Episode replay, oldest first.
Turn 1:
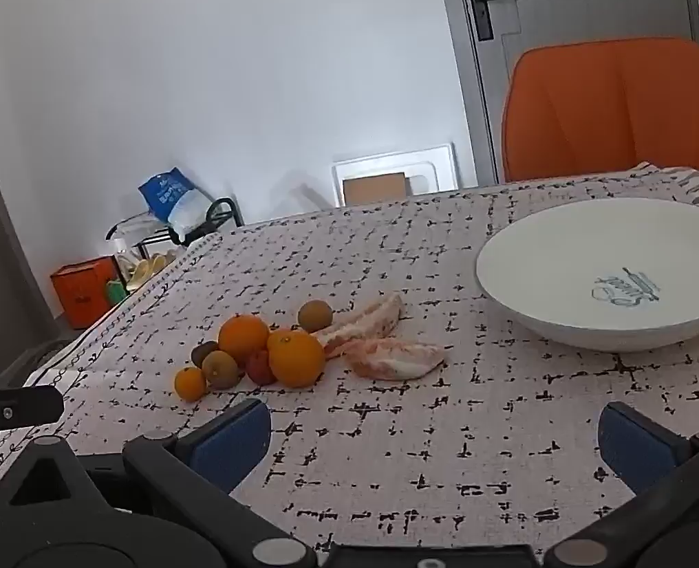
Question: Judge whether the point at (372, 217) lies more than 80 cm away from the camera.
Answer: no

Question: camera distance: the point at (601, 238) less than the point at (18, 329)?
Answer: yes

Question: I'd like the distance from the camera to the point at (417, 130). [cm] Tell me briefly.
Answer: Roughly 179.3 cm.

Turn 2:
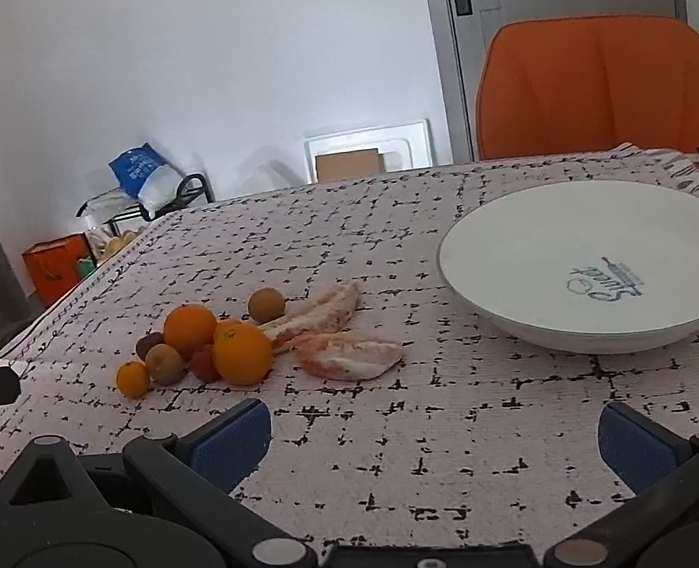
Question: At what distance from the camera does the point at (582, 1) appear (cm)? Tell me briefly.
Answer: Roughly 137.8 cm from the viewpoint.

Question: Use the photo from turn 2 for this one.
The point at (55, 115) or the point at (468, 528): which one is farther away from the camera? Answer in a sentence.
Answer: The point at (55, 115) is farther.

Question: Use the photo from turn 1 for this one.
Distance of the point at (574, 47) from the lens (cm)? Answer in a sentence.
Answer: It's about 77.3 cm away.

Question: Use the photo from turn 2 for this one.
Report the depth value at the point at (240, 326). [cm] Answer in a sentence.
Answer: It's roughly 31.5 cm from the lens.

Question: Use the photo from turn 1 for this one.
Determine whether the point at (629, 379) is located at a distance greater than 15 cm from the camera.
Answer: yes

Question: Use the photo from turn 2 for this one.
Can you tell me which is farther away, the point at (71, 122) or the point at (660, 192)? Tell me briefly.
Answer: The point at (71, 122), by depth.

